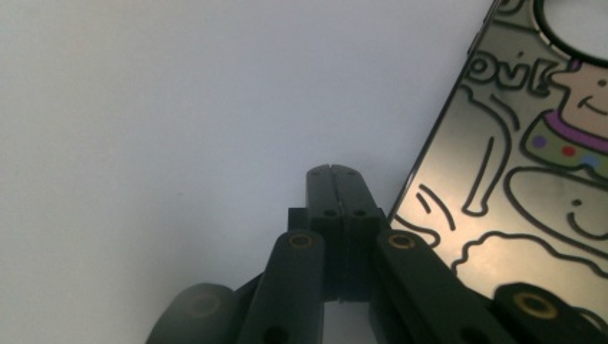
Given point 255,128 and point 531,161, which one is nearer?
point 531,161

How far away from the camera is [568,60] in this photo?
11.3cm

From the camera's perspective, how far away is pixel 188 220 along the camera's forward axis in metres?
0.128

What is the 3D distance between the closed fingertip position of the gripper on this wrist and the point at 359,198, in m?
0.030

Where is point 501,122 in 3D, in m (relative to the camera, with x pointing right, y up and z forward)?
(0.071, 0.018, 0.111)

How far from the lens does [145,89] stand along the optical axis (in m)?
0.156

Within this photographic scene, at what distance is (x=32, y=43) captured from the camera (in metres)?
0.186

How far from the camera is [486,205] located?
102 millimetres

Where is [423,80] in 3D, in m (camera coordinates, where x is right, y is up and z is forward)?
(0.049, 0.037, 0.127)

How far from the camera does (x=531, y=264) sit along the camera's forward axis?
9.5 centimetres

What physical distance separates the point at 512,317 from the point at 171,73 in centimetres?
16.3

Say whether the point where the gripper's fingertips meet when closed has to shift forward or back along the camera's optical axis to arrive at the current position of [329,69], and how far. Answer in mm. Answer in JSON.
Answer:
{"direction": "forward", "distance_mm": 26}

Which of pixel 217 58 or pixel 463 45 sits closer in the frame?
pixel 463 45

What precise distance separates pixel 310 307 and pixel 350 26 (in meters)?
0.130

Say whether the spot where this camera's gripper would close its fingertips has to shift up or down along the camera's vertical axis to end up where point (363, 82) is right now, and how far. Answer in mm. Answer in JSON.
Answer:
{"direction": "up", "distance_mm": 45}

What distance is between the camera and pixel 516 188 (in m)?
0.102

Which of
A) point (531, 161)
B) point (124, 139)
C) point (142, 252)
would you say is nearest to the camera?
point (531, 161)

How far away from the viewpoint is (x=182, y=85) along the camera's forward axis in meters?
0.152

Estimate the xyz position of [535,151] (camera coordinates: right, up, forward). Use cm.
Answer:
(7.9, 0.7, 10.5)

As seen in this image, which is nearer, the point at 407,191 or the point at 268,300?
the point at 268,300

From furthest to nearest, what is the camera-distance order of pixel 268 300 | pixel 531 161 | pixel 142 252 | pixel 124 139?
pixel 124 139, pixel 142 252, pixel 531 161, pixel 268 300

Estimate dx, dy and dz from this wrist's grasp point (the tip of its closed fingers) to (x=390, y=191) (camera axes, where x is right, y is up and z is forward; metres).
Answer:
(0.023, -0.001, 0.003)

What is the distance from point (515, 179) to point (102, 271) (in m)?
0.161

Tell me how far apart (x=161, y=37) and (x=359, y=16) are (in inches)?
4.11

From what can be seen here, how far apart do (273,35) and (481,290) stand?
0.136m

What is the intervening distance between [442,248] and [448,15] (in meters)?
0.101

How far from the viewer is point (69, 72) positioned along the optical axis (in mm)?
171
